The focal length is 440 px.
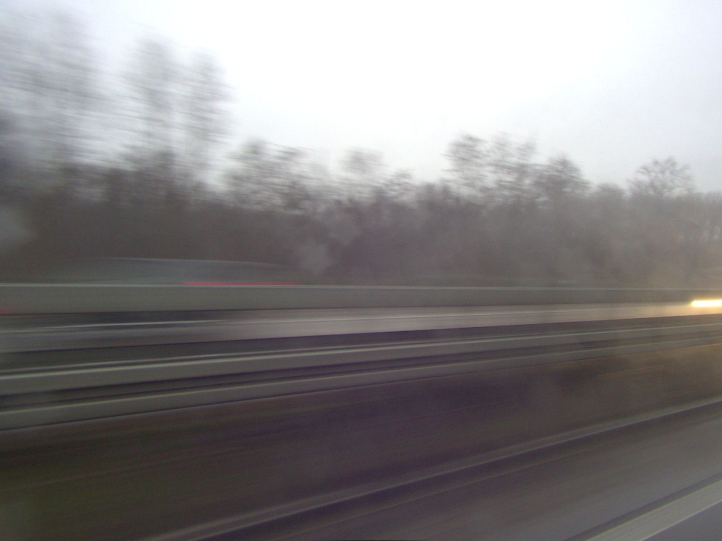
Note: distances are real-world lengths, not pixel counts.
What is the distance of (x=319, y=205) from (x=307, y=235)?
5301 millimetres

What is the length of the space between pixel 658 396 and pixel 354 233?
125ft

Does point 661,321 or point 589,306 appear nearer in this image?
point 589,306

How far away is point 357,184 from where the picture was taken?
133 ft

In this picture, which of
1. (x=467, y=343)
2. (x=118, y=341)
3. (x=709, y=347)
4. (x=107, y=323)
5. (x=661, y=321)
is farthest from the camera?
(x=709, y=347)

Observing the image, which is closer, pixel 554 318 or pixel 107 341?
pixel 107 341

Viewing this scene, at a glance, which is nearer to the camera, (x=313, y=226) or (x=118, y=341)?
(x=118, y=341)

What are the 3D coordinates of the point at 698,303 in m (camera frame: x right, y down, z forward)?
(5.02, 0.47, 6.41)

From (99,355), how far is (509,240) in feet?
159

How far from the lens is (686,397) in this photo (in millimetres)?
4983

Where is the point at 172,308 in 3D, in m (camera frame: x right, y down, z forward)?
(-1.37, 0.27, 3.29)

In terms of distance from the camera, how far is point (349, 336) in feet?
15.2

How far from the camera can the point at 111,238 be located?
311 cm

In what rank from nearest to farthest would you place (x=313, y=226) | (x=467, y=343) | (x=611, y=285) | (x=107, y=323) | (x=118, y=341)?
(x=107, y=323), (x=118, y=341), (x=467, y=343), (x=611, y=285), (x=313, y=226)

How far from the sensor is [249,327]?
3742 millimetres

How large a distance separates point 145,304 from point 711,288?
331 inches

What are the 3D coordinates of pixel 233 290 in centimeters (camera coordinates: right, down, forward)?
(-98, 15, 347)

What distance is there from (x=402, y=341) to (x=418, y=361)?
0.37m

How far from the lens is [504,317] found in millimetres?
5220

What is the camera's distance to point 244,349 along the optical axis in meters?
3.92

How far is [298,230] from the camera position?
114ft

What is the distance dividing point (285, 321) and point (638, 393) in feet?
13.1

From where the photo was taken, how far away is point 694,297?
6586 mm
